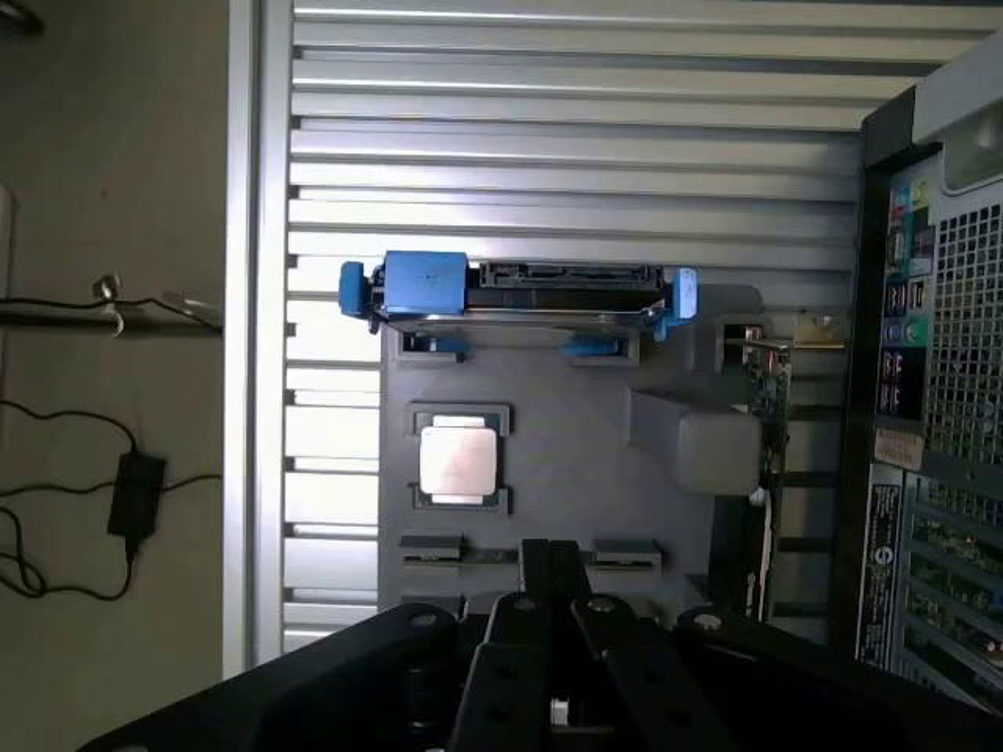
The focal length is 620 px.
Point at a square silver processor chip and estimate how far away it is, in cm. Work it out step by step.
Position in the image: (458, 461)
Opposite edges: (420, 461), (496, 461)
Apparent size = 496 - 420 = 76 px
Physical size ~ 4.2 cm
Distance from the camera = focal length * physical size / apparent size = 620 * 4.2 / 76 = 34.3 cm
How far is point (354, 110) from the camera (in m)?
0.36
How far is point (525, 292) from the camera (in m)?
0.20
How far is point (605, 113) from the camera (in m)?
0.35
